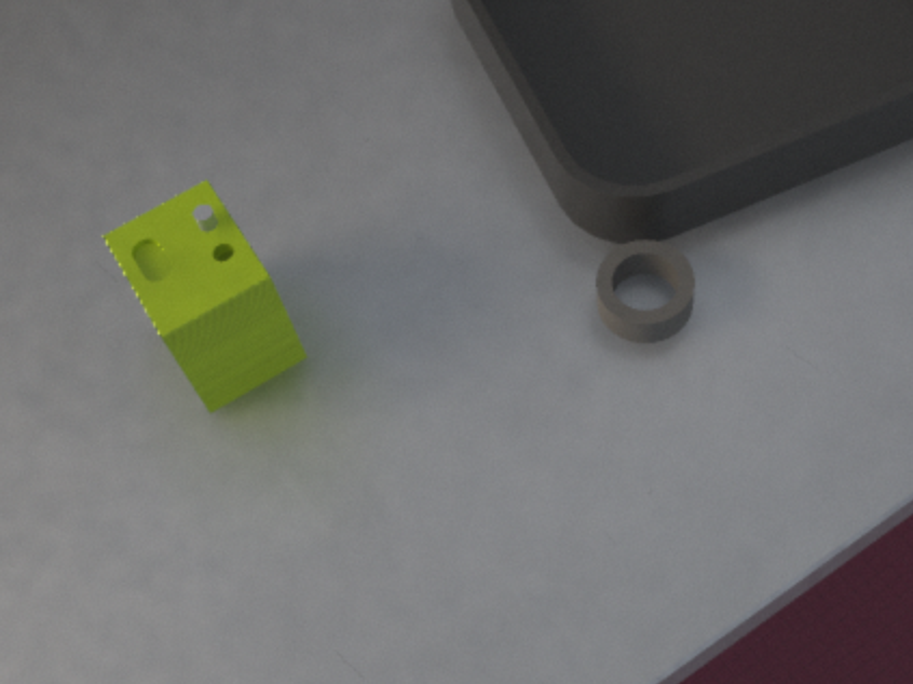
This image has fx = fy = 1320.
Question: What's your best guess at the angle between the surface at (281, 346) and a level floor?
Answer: approx. 90°

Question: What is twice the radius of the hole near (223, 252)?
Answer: approx. 1 cm

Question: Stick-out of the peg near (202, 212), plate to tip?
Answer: approx. 1 cm

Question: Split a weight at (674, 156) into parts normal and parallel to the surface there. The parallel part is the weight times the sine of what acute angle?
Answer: approx. 0°

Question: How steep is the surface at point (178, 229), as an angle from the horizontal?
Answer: approx. 0°

